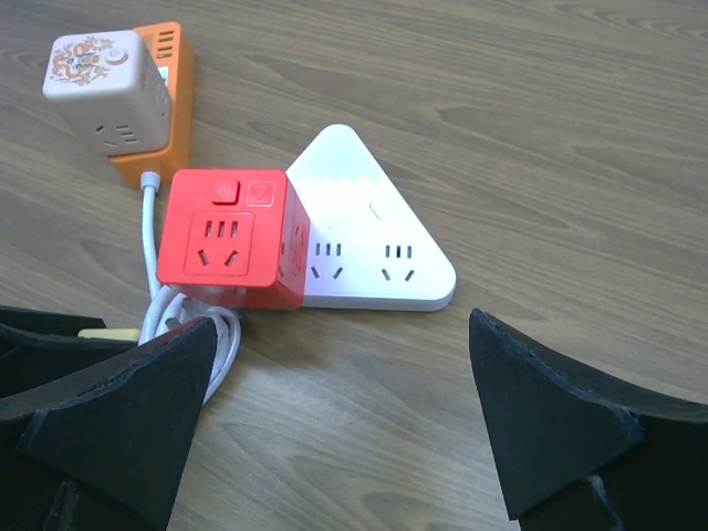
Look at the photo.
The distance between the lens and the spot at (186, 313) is 25.0 centimetres.
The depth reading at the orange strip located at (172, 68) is 35.5 centimetres.
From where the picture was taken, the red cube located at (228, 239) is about 20.3 centimetres away.
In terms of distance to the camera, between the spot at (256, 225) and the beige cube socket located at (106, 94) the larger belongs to the beige cube socket located at (106, 94).
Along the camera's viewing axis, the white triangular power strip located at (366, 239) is 25.8 centimetres out.
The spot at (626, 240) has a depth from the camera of 29.0 centimetres.
